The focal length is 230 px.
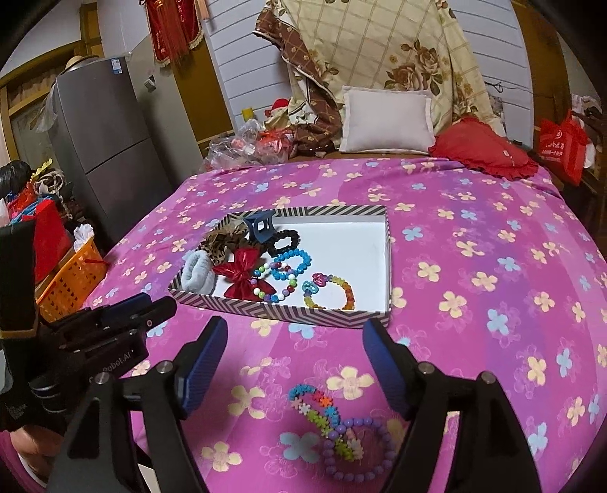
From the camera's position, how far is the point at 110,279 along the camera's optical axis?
1.612ft

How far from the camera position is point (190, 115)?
1236 mm

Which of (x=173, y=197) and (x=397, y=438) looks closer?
(x=397, y=438)

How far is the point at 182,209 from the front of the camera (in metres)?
0.716

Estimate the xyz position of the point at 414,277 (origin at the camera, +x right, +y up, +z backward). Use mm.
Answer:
(167, -24, -289)

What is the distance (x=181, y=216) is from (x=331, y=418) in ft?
2.276

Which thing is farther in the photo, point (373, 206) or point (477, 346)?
point (373, 206)

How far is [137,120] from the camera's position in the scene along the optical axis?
104.9 cm

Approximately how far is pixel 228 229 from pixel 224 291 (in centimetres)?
14.4

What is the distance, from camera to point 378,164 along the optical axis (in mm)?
610

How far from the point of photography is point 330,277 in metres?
0.318

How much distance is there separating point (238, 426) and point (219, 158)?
99.3 centimetres

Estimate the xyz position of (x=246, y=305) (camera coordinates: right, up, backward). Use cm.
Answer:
(-5.8, -5.8, -28.3)

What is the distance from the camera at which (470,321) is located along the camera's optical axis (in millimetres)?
212

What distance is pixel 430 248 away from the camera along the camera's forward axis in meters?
0.320

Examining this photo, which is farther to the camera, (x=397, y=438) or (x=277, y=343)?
(x=277, y=343)

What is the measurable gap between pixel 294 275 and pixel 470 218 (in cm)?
35.5

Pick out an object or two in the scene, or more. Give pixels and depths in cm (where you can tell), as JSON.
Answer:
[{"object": "orange basket", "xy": [74, 281]}, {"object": "grey fridge", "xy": [103, 152]}, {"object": "striped cardboard tray", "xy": [281, 308], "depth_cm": 26.4}]
